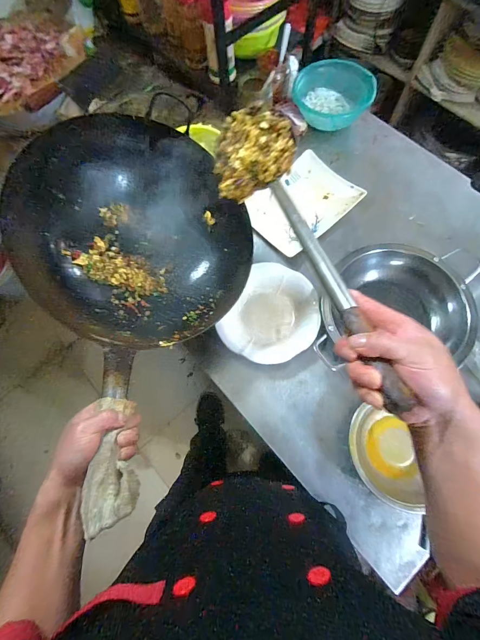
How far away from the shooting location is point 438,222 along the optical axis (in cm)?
79.4

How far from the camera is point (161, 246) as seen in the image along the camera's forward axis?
62.7cm

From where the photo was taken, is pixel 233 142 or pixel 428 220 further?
pixel 428 220

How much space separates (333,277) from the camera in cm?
34.3

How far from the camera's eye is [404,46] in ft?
4.39

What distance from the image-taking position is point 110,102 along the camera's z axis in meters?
0.90

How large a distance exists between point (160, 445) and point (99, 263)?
3.256 ft

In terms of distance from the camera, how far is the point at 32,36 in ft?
2.90

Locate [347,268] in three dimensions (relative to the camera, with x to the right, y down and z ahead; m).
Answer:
(0.225, -0.107, 0.670)

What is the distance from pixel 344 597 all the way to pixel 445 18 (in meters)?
1.81

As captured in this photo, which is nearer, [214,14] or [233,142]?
[233,142]

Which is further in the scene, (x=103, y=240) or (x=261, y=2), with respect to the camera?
(x=261, y=2)

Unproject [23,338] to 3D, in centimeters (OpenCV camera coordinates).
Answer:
(-94.8, 7.9, 139.9)

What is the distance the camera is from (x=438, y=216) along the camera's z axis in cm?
79.1

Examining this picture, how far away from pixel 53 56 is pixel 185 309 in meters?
0.87

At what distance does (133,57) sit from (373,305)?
3.722 ft

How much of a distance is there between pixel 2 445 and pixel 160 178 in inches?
52.62

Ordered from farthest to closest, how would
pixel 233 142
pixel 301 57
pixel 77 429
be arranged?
pixel 301 57 > pixel 233 142 > pixel 77 429

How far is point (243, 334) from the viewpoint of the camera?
662 mm

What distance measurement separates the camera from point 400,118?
1539 mm

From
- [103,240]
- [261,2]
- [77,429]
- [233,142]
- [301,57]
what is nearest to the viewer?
[77,429]

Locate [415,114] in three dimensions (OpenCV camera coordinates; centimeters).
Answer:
(81.9, -95.8, 149.2)

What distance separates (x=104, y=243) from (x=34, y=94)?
0.57 meters
